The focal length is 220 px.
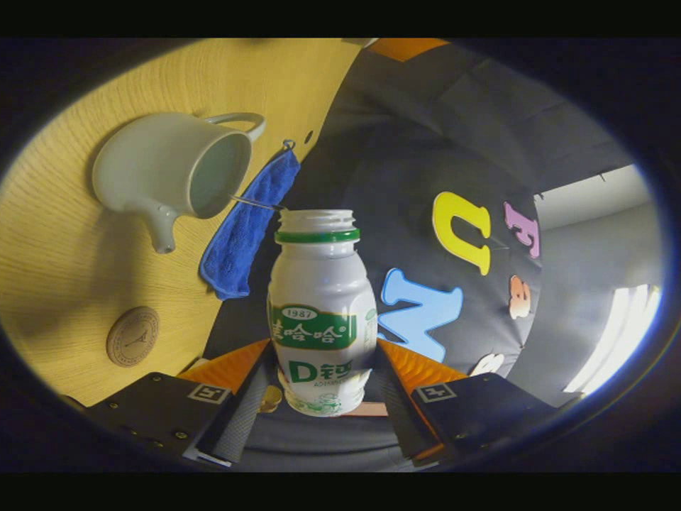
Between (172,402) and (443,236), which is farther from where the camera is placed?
(443,236)

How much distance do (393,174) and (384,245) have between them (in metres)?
0.231

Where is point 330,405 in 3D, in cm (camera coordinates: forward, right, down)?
(10.7, -0.1, 11.1)

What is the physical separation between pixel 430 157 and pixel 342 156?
282mm

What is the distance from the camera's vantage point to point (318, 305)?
0.094m

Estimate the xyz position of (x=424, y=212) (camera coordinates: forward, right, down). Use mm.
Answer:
(555, 239, -139)

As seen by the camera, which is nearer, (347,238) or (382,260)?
(347,238)

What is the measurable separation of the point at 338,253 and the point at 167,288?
21.5cm

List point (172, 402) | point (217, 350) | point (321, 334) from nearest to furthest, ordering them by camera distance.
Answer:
point (172, 402) → point (321, 334) → point (217, 350)

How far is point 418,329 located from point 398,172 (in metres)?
0.506

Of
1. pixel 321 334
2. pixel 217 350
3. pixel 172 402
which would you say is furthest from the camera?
pixel 217 350

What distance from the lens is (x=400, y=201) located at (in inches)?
21.49

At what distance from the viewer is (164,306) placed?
184mm

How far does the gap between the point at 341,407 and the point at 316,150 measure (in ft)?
1.965

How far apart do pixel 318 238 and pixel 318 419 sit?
1.939ft

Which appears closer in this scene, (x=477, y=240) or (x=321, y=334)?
(x=321, y=334)

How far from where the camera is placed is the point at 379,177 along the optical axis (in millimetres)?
535

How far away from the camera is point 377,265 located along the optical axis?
0.546 m

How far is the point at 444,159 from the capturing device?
55.0 cm

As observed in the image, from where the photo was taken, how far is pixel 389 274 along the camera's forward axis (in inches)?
21.62

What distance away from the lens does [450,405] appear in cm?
5.2

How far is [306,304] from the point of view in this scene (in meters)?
0.093

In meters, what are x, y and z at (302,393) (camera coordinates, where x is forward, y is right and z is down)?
(0.107, -0.020, 0.098)
